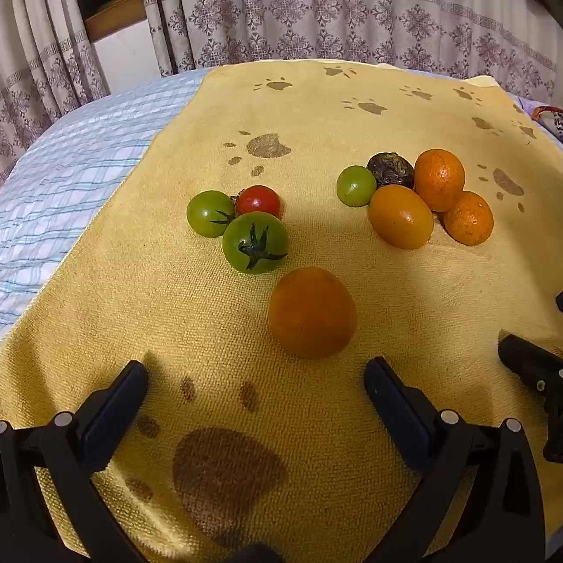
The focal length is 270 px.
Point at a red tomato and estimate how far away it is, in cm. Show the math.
Location: (257, 198)
Edge pixels: (237, 198), (279, 202)
Span in pixels = √((279 − 237)² + (202 − 198)²) = 42 px
Real span ≈ 2.5 cm
Depth = focal length × real span ÷ span in pixels = 270 × 2.5 ÷ 42 = 16.1 cm
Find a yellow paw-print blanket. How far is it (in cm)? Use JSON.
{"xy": [247, 442], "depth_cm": 8.4}
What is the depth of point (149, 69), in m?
0.616
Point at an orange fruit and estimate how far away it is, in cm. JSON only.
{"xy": [440, 174], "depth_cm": 11.5}
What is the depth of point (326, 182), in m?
0.179
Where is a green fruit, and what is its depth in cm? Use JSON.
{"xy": [356, 186], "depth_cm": 15.5}
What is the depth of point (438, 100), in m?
0.275
